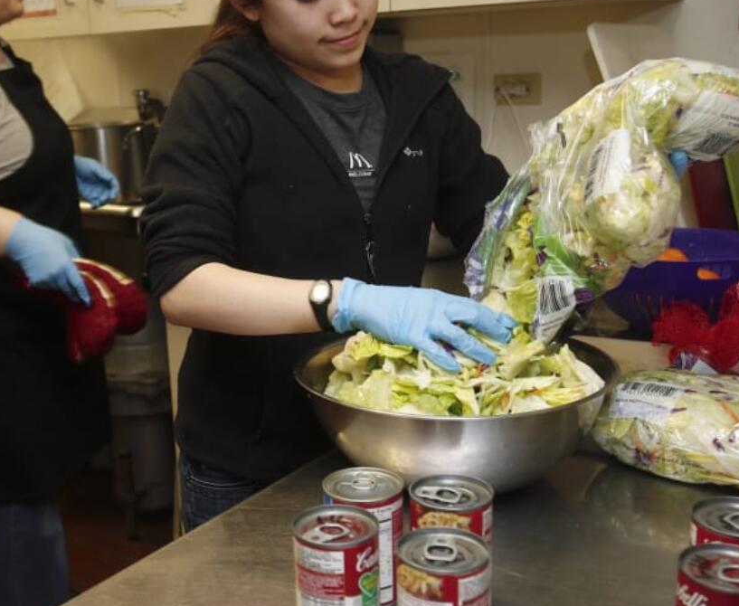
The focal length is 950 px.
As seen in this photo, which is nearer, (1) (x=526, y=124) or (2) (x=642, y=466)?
(2) (x=642, y=466)

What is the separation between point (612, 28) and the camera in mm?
1963

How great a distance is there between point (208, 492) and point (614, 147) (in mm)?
681

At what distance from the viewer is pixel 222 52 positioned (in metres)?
1.18

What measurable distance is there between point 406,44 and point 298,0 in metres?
1.25

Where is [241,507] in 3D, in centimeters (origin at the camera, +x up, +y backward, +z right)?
(-22, -100, -14)

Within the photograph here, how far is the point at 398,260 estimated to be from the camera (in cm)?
129

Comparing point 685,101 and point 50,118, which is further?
point 50,118

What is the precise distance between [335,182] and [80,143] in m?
1.62

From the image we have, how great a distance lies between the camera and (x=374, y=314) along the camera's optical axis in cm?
100

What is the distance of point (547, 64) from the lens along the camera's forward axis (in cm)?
216

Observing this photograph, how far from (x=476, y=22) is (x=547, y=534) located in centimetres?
157

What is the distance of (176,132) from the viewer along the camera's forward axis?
1.13 metres

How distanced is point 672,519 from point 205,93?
71cm

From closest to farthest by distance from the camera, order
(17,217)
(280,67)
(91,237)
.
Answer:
(280,67), (17,217), (91,237)

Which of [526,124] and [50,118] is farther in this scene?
[526,124]

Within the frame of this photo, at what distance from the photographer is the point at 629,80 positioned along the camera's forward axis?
100 centimetres

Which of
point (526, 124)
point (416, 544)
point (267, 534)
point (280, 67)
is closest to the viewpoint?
point (416, 544)

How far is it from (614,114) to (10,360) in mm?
1304

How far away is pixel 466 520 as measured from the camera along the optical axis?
777mm

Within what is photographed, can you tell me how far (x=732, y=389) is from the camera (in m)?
1.05

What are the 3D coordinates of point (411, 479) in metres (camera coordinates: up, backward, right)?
(-0.17, -0.93, 0.04)

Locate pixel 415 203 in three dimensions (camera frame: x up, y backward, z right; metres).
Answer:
(0.14, -1.29, 0.06)
